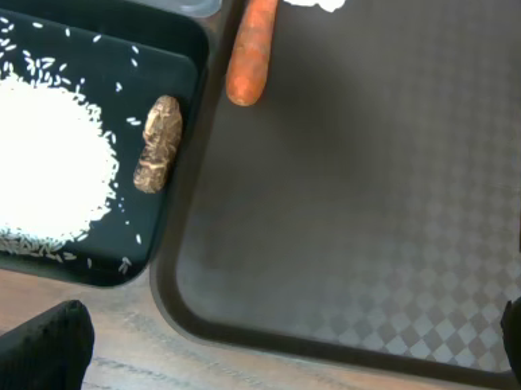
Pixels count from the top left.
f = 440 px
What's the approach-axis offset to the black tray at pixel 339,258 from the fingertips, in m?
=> Close to 0.184m.
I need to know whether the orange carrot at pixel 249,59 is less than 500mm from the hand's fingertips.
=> Yes.
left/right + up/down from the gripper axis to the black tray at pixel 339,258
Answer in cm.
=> Move 3.0cm right and 12.7cm down.
